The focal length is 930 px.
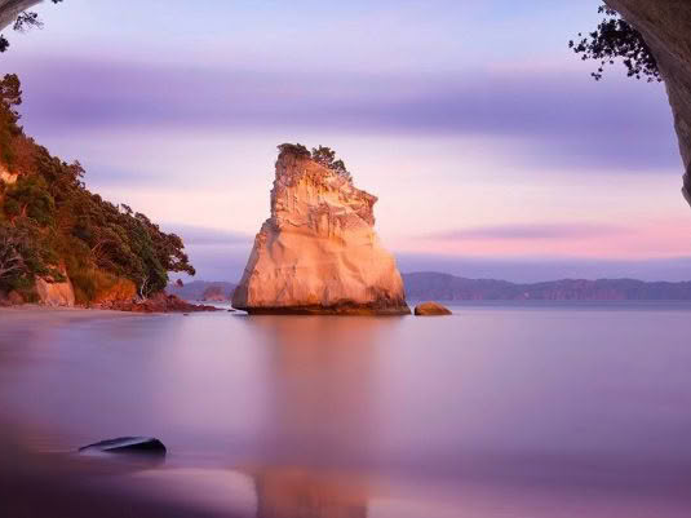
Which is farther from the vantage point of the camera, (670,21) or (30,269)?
(30,269)

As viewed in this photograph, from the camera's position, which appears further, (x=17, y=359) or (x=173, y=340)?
(x=173, y=340)

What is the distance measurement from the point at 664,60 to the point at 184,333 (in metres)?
23.5

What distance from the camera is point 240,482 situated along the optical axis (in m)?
6.04

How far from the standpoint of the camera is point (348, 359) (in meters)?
20.7

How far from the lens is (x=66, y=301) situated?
47.2 m

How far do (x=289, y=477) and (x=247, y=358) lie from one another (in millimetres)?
13634

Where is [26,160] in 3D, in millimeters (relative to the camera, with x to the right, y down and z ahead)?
(-16939, -5206, 48553)

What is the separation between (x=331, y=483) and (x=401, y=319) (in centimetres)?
4498

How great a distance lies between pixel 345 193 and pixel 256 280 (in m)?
8.10

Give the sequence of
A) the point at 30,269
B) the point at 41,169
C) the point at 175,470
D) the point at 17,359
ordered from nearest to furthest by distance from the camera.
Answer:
the point at 175,470 → the point at 17,359 → the point at 30,269 → the point at 41,169

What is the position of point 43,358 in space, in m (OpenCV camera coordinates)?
(-4.98, 1.64, 15.09)

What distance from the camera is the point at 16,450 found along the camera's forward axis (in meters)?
6.20

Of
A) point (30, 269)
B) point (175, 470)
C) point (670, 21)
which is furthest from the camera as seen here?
point (30, 269)

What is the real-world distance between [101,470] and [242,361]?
44.5 feet

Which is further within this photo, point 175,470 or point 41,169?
point 41,169

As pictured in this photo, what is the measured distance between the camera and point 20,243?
3948 cm

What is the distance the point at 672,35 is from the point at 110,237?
168 ft

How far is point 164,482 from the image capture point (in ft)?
18.3

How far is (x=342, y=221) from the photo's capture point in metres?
57.4

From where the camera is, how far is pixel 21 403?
29.8 ft

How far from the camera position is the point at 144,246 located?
6053 cm

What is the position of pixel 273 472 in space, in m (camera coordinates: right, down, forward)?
(-0.52, 1.51, 6.59)
